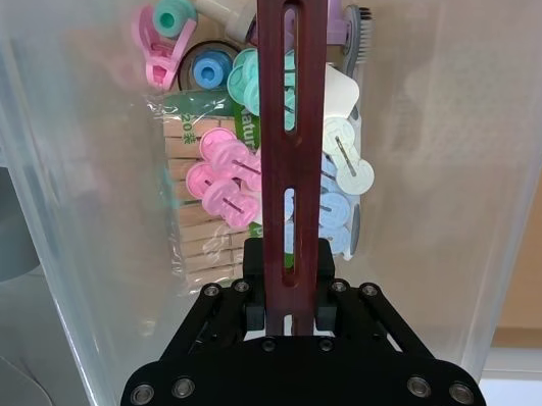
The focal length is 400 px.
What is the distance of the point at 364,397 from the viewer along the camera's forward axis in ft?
0.353

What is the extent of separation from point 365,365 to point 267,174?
0.068 meters

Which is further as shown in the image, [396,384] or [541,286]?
[541,286]

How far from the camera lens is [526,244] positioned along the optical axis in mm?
386

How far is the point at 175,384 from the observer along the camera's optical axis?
111 millimetres

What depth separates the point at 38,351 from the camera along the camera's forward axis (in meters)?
1.214

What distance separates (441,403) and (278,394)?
0.043 metres

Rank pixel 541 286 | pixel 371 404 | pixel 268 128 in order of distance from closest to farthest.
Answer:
pixel 371 404 → pixel 268 128 → pixel 541 286

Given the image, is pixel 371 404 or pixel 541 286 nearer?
pixel 371 404

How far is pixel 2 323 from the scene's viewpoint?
1176 millimetres

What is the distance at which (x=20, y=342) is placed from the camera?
1.203m

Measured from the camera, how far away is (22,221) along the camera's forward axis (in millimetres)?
376

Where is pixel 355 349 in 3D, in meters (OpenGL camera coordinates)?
(0.026, -0.045, -0.122)

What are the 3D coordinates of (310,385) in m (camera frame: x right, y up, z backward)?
(0.011, -0.051, -0.111)

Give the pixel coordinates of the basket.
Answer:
(46, 168)

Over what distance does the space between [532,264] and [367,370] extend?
36.3cm

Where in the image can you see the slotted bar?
(292, 86)

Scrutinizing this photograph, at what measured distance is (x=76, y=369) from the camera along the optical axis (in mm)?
1243

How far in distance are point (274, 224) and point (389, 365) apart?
5.9 cm
